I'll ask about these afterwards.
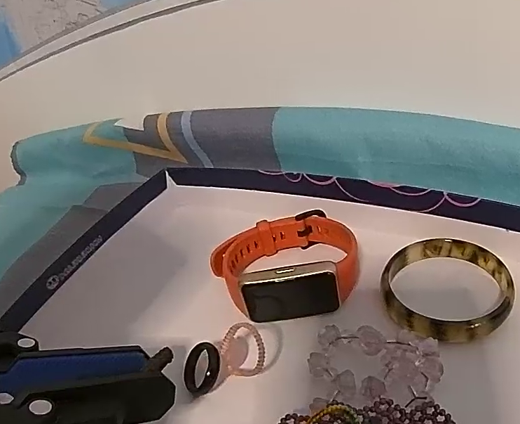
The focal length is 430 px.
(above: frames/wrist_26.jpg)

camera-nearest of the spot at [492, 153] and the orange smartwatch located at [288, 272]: the orange smartwatch located at [288, 272]
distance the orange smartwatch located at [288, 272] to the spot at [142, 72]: 28.9 centimeters
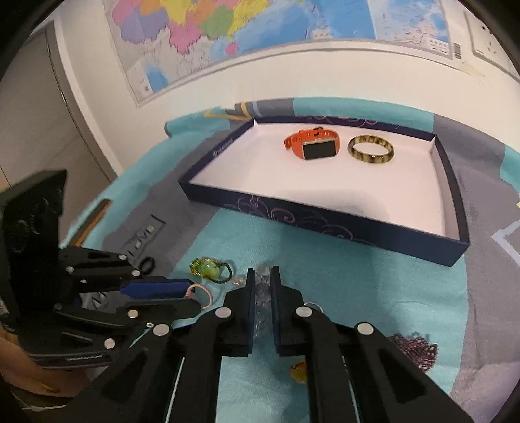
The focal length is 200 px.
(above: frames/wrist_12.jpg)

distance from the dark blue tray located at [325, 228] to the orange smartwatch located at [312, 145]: 11.6 centimeters
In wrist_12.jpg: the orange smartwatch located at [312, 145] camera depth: 21.5 centimeters
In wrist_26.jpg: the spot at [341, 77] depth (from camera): 28.7 centimeters
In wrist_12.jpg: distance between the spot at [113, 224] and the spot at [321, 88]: 42.9 centimeters
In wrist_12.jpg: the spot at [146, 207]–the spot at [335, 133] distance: 29.0 centimeters
